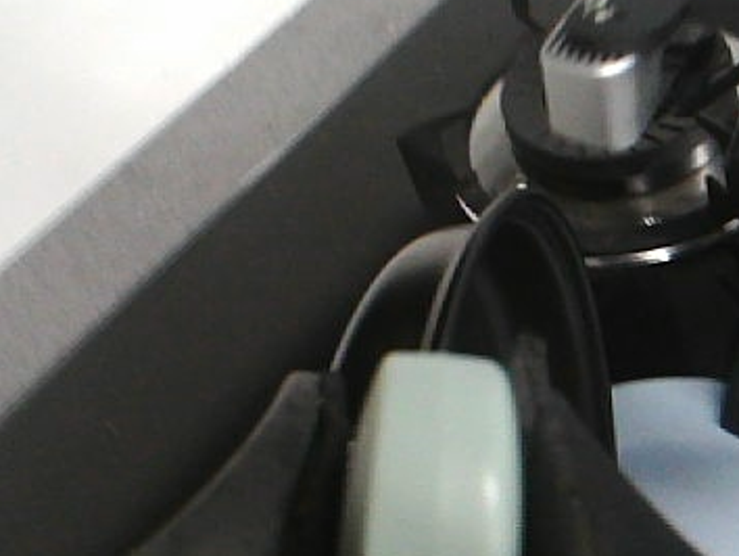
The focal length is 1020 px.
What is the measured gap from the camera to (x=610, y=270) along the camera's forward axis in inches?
17.07

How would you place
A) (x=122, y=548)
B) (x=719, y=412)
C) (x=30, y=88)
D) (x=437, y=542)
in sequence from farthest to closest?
(x=30, y=88)
(x=122, y=548)
(x=719, y=412)
(x=437, y=542)

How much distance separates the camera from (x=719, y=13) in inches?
9.28

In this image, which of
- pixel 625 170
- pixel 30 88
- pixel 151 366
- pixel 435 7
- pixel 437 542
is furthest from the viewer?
pixel 435 7

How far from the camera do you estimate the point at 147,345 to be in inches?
21.15

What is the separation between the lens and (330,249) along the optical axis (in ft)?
1.764

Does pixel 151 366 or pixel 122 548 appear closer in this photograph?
pixel 122 548

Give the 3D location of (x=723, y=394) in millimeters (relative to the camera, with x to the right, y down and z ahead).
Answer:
(106, 35, 304)

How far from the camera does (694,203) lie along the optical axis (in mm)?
416

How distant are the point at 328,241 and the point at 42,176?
0.174 meters

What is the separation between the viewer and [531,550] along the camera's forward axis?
0.097 metres

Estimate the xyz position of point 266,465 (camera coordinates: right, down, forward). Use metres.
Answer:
(-0.010, 0.018, 0.099)

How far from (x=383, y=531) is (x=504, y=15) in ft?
1.871

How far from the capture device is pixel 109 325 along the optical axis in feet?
1.832

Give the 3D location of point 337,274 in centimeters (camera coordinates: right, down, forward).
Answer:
(-1.6, -0.2, 52.4)

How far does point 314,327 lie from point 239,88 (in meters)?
0.221

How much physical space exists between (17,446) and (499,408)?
1.531 feet

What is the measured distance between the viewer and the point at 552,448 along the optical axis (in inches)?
4.01

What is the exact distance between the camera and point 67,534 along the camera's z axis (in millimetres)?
476

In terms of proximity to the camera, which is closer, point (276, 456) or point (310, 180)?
point (276, 456)

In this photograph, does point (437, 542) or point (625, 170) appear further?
point (625, 170)

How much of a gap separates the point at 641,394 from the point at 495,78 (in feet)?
1.001

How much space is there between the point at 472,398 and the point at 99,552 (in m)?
0.400
